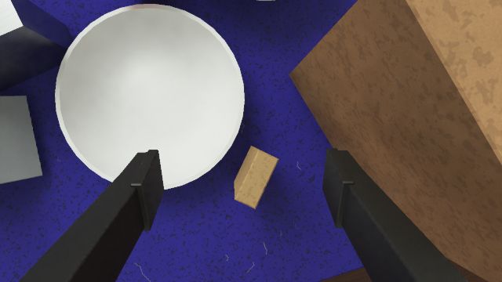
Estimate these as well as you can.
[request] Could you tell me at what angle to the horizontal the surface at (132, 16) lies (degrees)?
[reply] 61
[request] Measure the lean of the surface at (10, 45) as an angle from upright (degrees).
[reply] 0
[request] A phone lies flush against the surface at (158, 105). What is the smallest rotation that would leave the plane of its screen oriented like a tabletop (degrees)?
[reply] 0
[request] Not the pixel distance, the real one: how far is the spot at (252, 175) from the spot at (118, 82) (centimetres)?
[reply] 13.9
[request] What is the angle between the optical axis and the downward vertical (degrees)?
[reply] 3
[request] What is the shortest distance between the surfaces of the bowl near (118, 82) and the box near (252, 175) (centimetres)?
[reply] 1.4
